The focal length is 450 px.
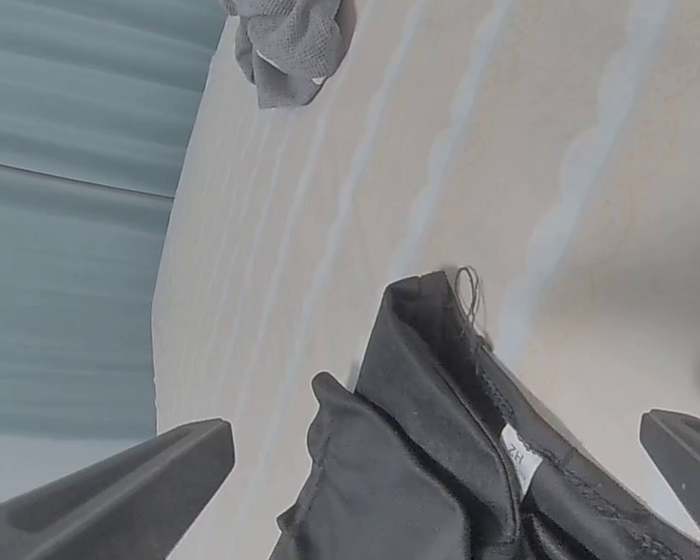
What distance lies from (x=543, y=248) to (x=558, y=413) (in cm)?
5.6

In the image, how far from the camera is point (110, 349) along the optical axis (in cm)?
199.3

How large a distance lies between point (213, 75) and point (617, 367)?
3.714ft

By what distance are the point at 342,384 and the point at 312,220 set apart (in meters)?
0.122

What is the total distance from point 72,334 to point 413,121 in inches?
83.20

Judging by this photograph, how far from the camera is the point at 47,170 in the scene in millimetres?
1423

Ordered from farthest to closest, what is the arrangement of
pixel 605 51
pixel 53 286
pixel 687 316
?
pixel 53 286, pixel 605 51, pixel 687 316

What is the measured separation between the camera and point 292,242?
356 millimetres

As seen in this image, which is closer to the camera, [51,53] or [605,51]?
[605,51]

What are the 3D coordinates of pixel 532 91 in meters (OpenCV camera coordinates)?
(0.068, -0.070, 0.150)

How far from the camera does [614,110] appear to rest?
119 mm

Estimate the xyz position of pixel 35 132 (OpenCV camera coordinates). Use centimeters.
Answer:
(-108.2, -44.9, 132.9)

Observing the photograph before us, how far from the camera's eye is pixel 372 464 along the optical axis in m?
0.205

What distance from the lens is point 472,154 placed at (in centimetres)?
17.9

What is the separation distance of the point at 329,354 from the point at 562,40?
0.217 metres

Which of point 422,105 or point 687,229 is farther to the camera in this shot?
point 422,105

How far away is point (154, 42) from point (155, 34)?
0.083 ft

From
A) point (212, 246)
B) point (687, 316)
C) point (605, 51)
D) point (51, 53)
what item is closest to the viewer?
point (687, 316)

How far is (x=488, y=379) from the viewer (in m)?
0.158

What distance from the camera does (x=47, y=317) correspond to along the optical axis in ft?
5.864

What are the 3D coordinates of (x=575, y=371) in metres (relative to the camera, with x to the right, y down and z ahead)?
(0.069, 0.031, 0.130)

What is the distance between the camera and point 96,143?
1.424 metres

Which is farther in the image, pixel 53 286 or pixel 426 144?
pixel 53 286
